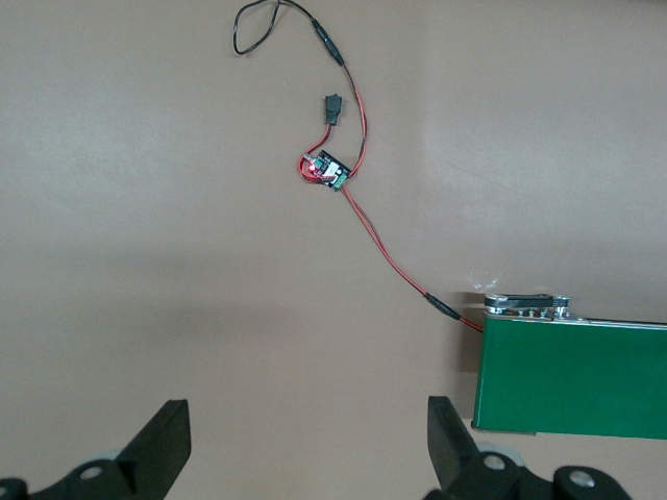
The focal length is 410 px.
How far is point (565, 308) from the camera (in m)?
0.539
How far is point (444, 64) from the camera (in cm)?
53.6
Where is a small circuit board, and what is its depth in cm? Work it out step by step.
Position in the image: (329, 169)
Endpoints: (314, 158), (344, 183)
Size in pixels = √((344 − 314)² + (183 − 158)²) = 39 px
Real size ≈ 5.2 cm
Distance = focal length × real size ÷ size in pixels = 410 × 5.2 ÷ 39 = 54.7 cm
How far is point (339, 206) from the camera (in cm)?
55.8
